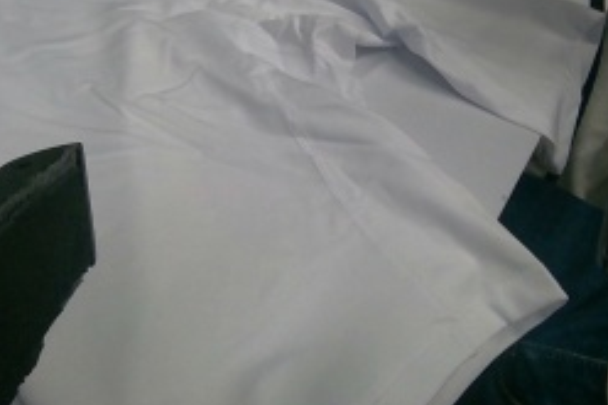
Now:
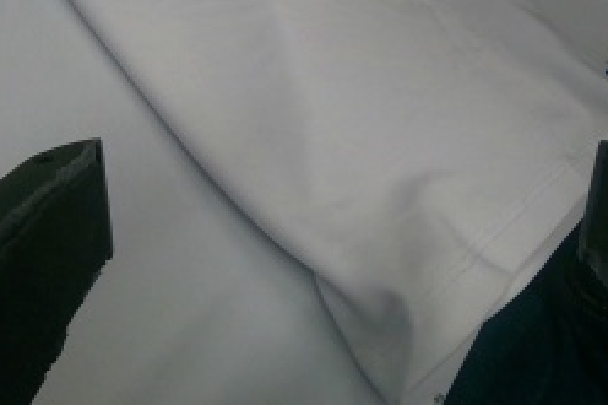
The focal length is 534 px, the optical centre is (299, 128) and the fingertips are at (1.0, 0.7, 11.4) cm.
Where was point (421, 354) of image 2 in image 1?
out of view
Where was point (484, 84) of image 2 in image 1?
[361, 239]
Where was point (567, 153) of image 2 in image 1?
[446, 314]
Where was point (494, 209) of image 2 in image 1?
[355, 389]
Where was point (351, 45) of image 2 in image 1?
[215, 206]
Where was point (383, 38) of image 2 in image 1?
[252, 195]
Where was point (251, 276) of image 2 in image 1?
out of view
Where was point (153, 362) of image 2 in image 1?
out of view
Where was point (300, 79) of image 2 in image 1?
[147, 252]
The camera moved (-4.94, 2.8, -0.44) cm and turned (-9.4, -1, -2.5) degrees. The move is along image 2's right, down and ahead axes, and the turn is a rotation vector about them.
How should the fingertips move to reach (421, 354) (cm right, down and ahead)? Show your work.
Match in image 1: out of view, so can't triangulate
Depth ~ 14.5 cm
Right of the camera = (x - centre x) * depth / focal length = (421 - 299) * 14.5 / 534 = 3.3 cm
Down from the camera = (y - centre y) * depth / focal length = (354 - 128) * 14.5 / 534 = 6.1 cm
Offset = (right, down, depth) - fingertips = (3.3, 6.1, 14.5) - (1.0, 0.7, 11.4) = (2.3, 5.4, 3.1) cm
Would closing now pinch that exact spot? no
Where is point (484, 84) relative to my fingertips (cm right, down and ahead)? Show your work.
Match in image 1: (361, 239)
Lens distortion: small
Without the rotation = (361, 239) rotated by (9.4, 1, 2.5) degrees = (366, 153)
Shift in x = 366 - 484 = -118 px
Pixels from centre = 366 - 299 = 67 px
Depth = (focal length * move right - pixels from centre * move ahead) / shift = (534 * (-4.94) - 67 * (-0.44)) / (-118) = (-2637.96 - (-29.48)) / (-118) = -2608.48 / (-118) = 22.1 cm
Right of the camera = (x - centre x) * depth / focal length = (484 - 299) * 22.1 / 534 = 7.7 cm
Down from the camera = (y - centre y) * depth / focal length = (84 - 128) * 22.1 / 534 = -1.8 cm
Offset = (right, down, depth) - fingertips = (7.7, -1.8, 22.1) - (1.0, 0.7, 11.4) = (6.7, -2.5, 10.7) cm
Would closing now pinch that exact spot? no
